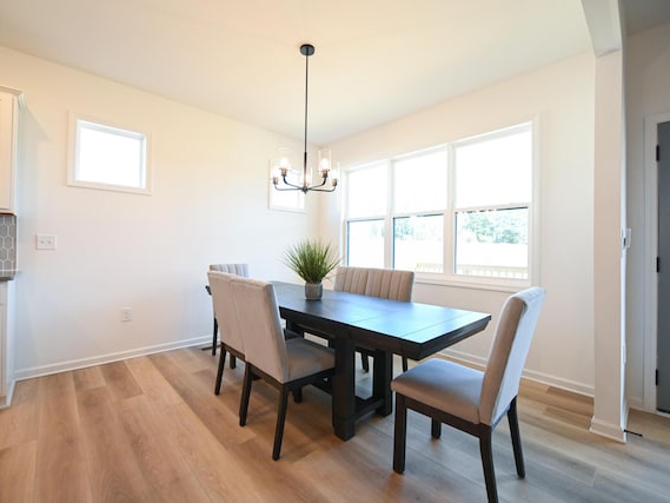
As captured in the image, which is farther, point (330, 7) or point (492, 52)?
point (492, 52)

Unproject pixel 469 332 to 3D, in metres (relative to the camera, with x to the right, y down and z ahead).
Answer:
(0.75, 0.46, 1.73)

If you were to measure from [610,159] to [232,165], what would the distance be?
363 centimetres

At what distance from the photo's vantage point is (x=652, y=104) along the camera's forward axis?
235 cm

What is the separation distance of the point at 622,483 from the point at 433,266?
2245 mm

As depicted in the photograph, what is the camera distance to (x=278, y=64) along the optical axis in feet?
8.87

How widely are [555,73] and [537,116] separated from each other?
0.35 metres

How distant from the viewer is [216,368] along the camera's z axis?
9.44 feet

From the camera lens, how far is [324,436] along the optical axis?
190 cm

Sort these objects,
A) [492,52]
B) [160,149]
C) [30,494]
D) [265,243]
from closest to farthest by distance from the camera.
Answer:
[30,494], [492,52], [160,149], [265,243]

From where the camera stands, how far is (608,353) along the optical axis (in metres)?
2.01

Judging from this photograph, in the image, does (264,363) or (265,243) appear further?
(265,243)

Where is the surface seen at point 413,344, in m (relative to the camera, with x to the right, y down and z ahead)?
(0.35, 0.43, 1.39)

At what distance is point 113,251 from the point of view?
9.71 feet

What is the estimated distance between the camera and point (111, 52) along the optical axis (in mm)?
2498

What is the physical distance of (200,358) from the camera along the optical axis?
3.09 metres

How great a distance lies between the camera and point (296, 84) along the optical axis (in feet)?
9.99

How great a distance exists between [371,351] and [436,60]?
2550mm

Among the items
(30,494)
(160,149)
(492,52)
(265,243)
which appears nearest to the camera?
(30,494)

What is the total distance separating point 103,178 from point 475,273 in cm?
398

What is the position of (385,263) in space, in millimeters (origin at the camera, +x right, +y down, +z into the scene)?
(664, 161, 4084)

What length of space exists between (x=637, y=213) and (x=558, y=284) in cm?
74

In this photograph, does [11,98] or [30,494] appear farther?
[11,98]
